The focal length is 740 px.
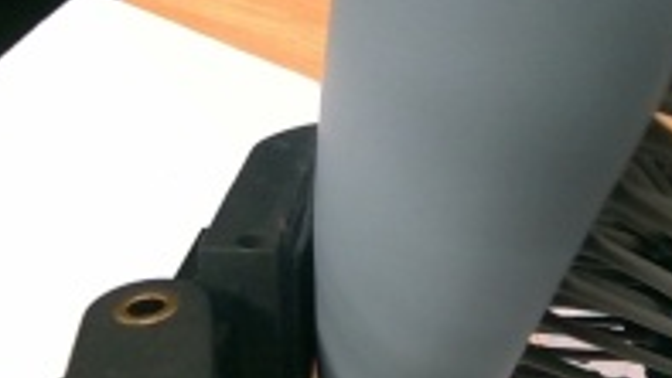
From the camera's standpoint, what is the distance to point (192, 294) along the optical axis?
76 mm

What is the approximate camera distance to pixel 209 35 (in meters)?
0.470

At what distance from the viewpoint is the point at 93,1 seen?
483 mm

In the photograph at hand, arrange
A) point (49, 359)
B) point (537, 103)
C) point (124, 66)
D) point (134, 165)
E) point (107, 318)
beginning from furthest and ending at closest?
1. point (124, 66)
2. point (134, 165)
3. point (49, 359)
4. point (107, 318)
5. point (537, 103)

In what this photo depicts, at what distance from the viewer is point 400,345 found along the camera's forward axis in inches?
2.93

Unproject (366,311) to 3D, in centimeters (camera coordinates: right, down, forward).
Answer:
(0.3, 1.2, 7.4)

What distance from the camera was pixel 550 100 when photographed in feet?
0.171

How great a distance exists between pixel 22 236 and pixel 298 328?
0.329 m

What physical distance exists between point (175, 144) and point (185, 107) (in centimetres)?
2.6

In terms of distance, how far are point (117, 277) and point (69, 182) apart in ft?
0.233

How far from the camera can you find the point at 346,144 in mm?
66

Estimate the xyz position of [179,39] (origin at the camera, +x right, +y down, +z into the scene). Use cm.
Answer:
(-9.1, -8.9, 44.5)

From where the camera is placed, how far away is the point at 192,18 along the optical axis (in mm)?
484

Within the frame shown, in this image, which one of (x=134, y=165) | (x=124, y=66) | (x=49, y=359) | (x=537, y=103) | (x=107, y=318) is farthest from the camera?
(x=124, y=66)

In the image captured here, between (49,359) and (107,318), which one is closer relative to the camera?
(107,318)

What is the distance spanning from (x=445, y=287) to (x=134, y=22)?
431mm

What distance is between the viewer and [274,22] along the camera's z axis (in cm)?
46.6

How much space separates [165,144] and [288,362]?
0.326 metres

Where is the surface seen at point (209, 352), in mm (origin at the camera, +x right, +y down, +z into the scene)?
(-11, 15, 68)

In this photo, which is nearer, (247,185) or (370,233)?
(370,233)

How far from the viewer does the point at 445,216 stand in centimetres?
6.1

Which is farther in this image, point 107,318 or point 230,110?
point 230,110

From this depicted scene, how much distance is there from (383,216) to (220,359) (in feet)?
0.067
